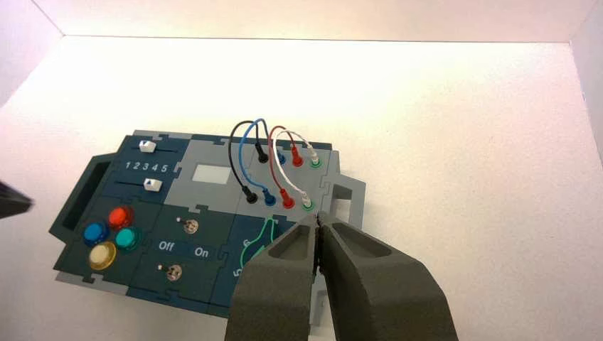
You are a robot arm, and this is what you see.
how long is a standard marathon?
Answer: about 42.2 kilometers
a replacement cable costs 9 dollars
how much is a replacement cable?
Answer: 9 dollars
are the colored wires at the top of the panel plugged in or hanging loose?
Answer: they look plugged in at both ends.
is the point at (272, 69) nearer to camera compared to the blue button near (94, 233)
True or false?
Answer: False.
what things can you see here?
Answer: a board with colored buttons, toggle switches, white sliders, a small blank screen and several wires, plus a black gripper.
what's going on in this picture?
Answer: a dark gripper is reaching over a grey and dark blue panel with colored buttons, switches and looped wires, sitting on a pale surface.
